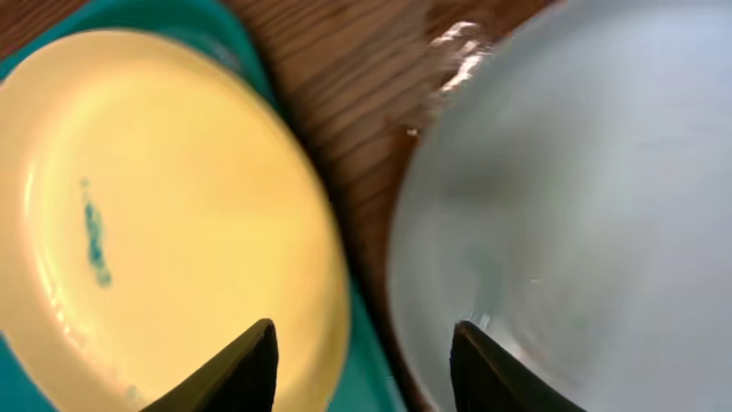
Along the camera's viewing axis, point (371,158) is 5.9 inches out.
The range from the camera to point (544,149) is 5.2 inches.
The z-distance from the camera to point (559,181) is 5.2 inches.
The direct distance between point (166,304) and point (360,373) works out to 3.9 inches.
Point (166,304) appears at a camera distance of 7.0 inches.
